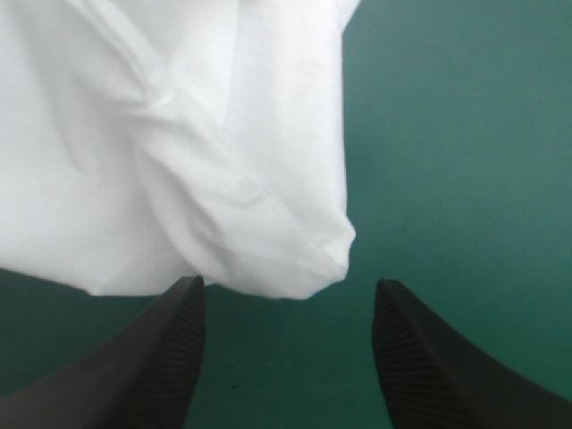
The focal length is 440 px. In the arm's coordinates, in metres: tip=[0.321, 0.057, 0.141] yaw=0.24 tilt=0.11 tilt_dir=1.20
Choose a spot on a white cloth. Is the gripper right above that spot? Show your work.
White cloth: at (172, 140)
Where the gripper would land: (280, 243)
Gap right in the image ~ -0.040 m
Gap up in the image ~ 0.039 m
Image right, in the arm's axes = (cos(yaw), sin(yaw)) = (cos(0.24), sin(0.24)) = (0.971, 0.238)
Image up, in the arm's axes = (-sin(yaw), cos(yaw)) = (-0.238, 0.971)
Move = gap right * image right + gap up * image up = -0.040 * (0.971, 0.238) + 0.039 * (-0.238, 0.971) = (-0.048, 0.028) m
New position = tip + move = (0.321, 0.057) + (-0.048, 0.028) = (0.273, 0.085) m
Length of the move = sqrt((-0.048)**2 + 0.028**2) = 0.056 m
Lined up (within 0.02 m)? 0.056 >= 0.02, so no
